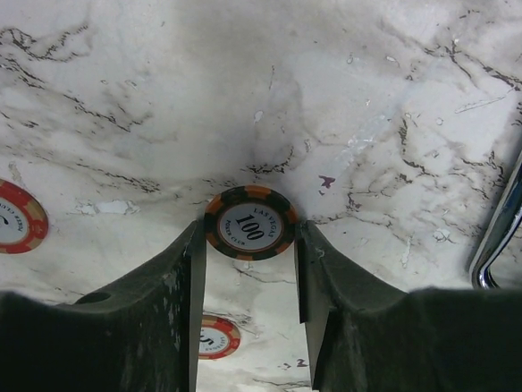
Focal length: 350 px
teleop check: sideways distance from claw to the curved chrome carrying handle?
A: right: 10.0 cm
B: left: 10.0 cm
A
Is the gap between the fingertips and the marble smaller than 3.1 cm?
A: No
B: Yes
A
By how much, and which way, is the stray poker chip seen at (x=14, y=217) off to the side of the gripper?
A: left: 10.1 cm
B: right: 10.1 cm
A
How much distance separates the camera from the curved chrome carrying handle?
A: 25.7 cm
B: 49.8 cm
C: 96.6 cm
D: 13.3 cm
D
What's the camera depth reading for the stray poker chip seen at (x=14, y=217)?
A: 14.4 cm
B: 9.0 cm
A
